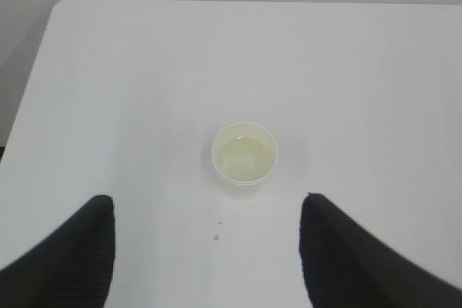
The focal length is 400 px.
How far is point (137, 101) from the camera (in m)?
0.581
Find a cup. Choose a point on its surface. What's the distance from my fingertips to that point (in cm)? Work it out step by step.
Where the fingertips would meet: pixel (207, 224), depth ~ 12.0 cm
Cup: pixel (245, 159), depth ~ 51.1 cm
Forward = object depth - fingertip depth = 51.1 - 12.0 = 39.1 cm
Right of the fingertips ~ 5.5 cm
Down from the fingertips ~ 2.0 cm
Straight-line distance = sqrt(forward**2 + right**2 + down**2) = sqrt(39.1**2 + 5.5**2 + 2.0**2) = 39.5 cm
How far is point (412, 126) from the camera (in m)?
0.544
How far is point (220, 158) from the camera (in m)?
0.484
